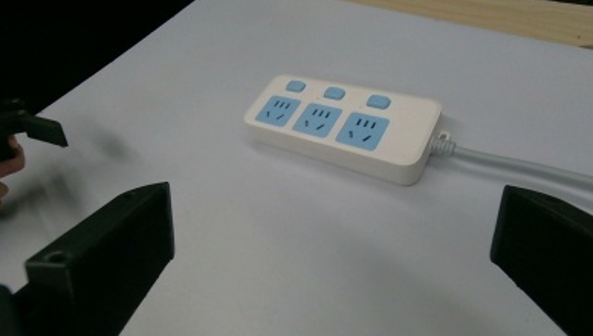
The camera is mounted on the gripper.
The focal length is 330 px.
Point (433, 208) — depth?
24 cm

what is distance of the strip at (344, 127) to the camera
27 cm

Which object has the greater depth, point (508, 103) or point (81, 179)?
Point (81, 179)

